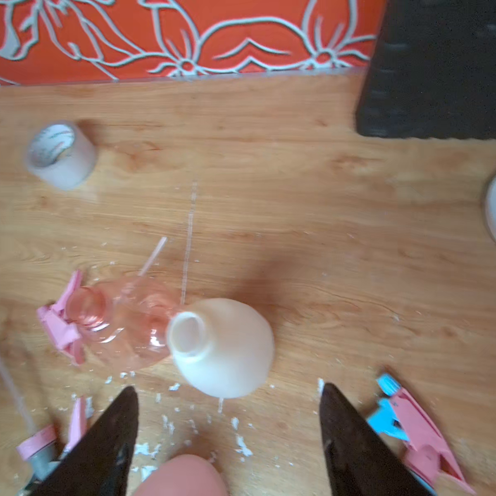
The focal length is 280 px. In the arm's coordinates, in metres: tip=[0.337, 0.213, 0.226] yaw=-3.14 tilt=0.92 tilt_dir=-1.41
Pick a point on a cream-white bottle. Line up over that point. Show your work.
Cream-white bottle: pixel (220, 342)
Where the gripper would land: (272, 388)
Offset right in the picture ≈ -0.024 m
Offset up in the picture ≈ 0.027 m
Picture right, in the arm's axes = (cos(yaw), sin(yaw)) = (cos(-3.14), sin(-3.14)) = (-1.000, -0.002)
Picture up, in the arm's axes = (-sin(yaw), cos(yaw)) = (0.002, -1.000)
Move = offset right * picture right + offset up * picture up = -0.024 * (-1.000, -0.002) + 0.027 * (0.002, -1.000) = (0.024, -0.027) m
Goal = tip + move = (0.337, 0.213) + (0.024, -0.027) = (0.361, 0.186) m
Distance to move = sqrt(0.024^2 + (-0.027)^2) = 0.036 m
Lined up before the move (within 0.02 m)? 0.036 >= 0.02, so no
